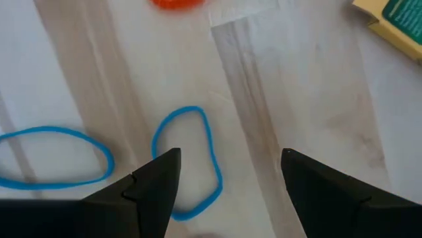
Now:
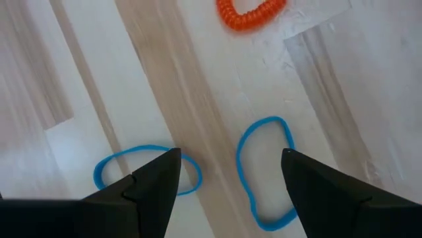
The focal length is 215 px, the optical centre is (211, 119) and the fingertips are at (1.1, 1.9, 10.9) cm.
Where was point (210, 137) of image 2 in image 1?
[125, 122]
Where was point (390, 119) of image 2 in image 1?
[301, 119]
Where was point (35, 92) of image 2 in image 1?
out of view
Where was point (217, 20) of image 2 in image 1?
out of view
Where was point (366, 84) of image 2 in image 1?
[285, 84]
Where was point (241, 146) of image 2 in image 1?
[159, 134]
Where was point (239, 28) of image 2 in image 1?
[165, 5]
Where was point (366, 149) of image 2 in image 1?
[278, 146]
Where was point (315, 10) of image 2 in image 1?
[245, 3]
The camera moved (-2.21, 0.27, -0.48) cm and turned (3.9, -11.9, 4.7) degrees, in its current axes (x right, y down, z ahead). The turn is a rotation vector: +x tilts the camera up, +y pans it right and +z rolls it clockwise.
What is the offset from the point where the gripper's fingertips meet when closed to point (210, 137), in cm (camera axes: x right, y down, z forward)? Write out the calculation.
Match in image 1: (125, 122)
Lens distortion: small
Without the rotation = (125, 122) rotated by (-3.9, 11.9, -4.7) degrees = (174, 141)
Parallax in x = 174 - 210 = -36 px
Pixels from centre = 174 - 211 = -37 px
Depth = (focal length × move right - pixels from centre × move ahead) / parallax = (215 × (-2.21) - (-37) × (-0.48)) / (-36) = (-475.15 - 17.76) / (-36) = -492.91 / (-36) = 13.7 cm
Right of the camera = (x - centre x) × depth / focal length = (210 - 211) × 13.7 / 215 = -0.1 cm
Down from the camera = (y - centre y) × depth / focal length = (137 - 119) × 13.7 / 215 = 1.1 cm
Offset = (right, down, depth) - fingertips = (-0.1, 1.1, 13.7) - (1.1, 1.9, 10.9) = (-1.2, -0.8, 2.8) cm
Between the fingers? no
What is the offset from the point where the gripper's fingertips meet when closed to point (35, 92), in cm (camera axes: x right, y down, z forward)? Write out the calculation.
Match in image 1: out of view, so can't triangulate
Depth by eye ≈ 15.3 cm
Right of the camera ≈ -12.7 cm
Down from the camera ≈ -1.9 cm
Offset = (right, down, depth) - fingertips = (-12.7, -1.9, 15.3) - (1.1, 1.9, 10.9) = (-13.8, -3.8, 4.4) cm
Between the fingers? no
